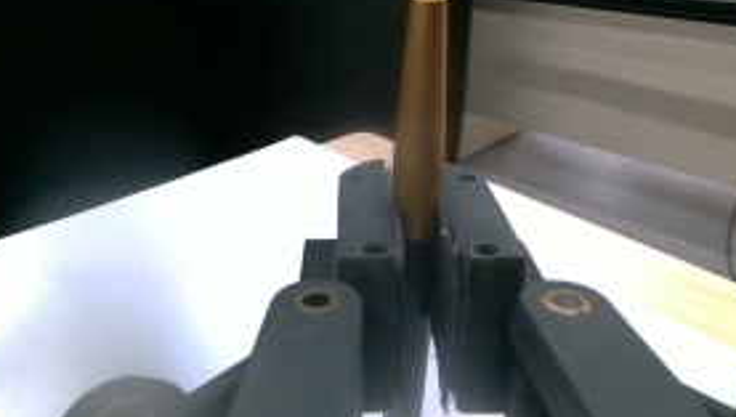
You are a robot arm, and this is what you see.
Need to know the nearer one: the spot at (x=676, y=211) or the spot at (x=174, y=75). the spot at (x=174, y=75)
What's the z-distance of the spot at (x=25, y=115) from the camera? roughly 1066 millimeters
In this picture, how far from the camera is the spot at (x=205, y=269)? roughly 472 millimeters
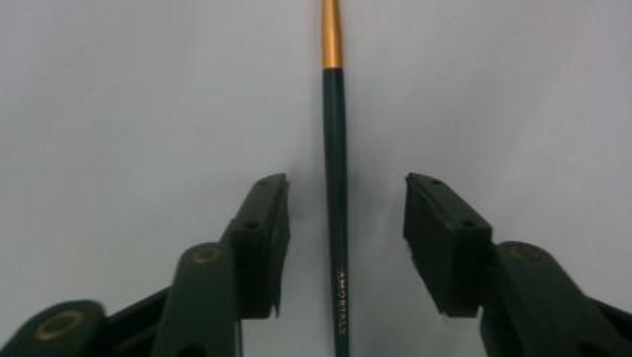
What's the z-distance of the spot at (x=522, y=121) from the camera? roughly 122 millimeters
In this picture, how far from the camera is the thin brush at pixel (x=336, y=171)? roughly 113 millimeters
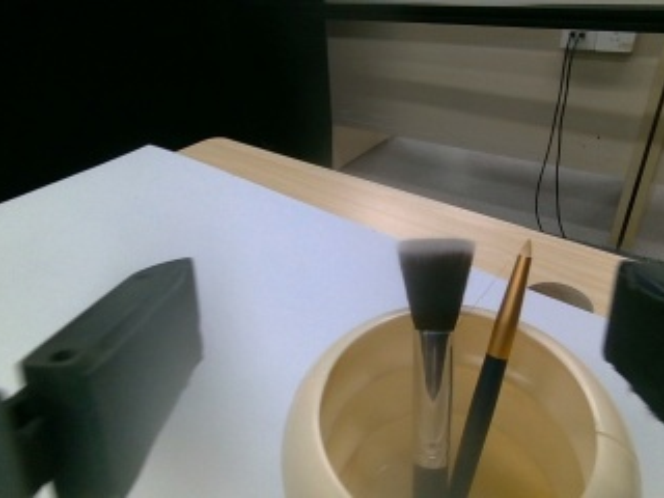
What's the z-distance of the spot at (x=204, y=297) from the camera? roughly 342 millimeters
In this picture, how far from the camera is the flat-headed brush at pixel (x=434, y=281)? roughly 145 millimeters
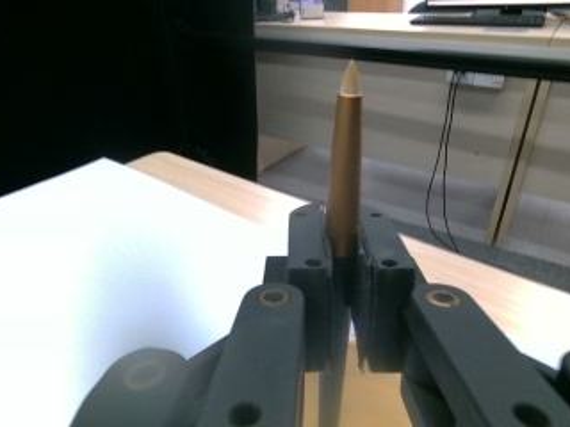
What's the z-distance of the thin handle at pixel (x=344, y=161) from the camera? roughly 85 millimeters
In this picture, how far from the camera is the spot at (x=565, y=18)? roughly 1287 millimeters
